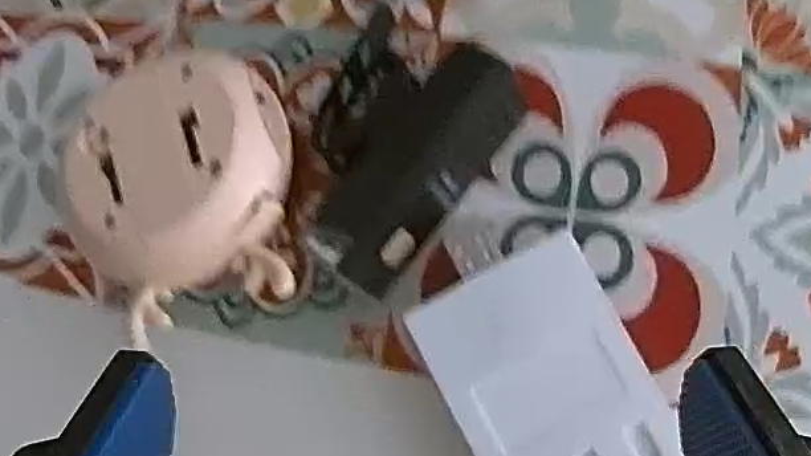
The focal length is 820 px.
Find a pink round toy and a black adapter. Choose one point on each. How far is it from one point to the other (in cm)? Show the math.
Pink round toy: pixel (183, 178), depth ≈ 20.0 cm
Black adapter: pixel (422, 171), depth ≈ 19.9 cm
Offset across the image ≈ 6.0 cm
Depth offset = 20.0 − 19.9 = 0.1 cm
Straight-line distance = √(offset across the image² + depth offset²) = √(6.0² + 0.1²) = 6.0 cm
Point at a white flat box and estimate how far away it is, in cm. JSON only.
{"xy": [554, 403], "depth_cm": 18.6}
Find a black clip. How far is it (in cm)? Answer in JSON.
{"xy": [362, 78], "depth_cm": 23.0}
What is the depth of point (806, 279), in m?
0.200
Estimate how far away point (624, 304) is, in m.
0.207
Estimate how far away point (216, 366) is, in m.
0.220
